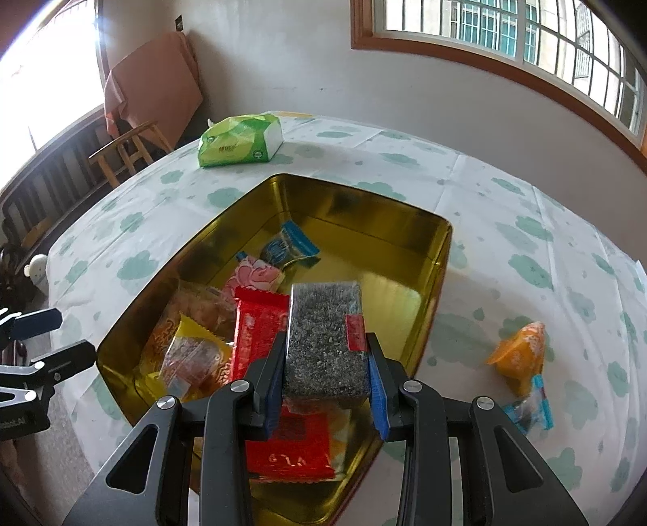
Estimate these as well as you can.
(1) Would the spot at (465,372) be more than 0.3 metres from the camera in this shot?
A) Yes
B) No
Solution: B) No
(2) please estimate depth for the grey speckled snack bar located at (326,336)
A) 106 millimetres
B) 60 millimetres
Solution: A) 106 millimetres
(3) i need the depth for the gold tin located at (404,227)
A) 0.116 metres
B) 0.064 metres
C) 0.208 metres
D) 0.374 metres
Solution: C) 0.208 metres
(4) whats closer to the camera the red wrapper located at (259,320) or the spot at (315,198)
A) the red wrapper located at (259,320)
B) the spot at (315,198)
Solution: A) the red wrapper located at (259,320)
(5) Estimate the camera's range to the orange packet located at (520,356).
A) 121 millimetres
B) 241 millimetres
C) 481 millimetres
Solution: A) 121 millimetres
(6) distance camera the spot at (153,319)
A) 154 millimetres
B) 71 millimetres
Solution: A) 154 millimetres
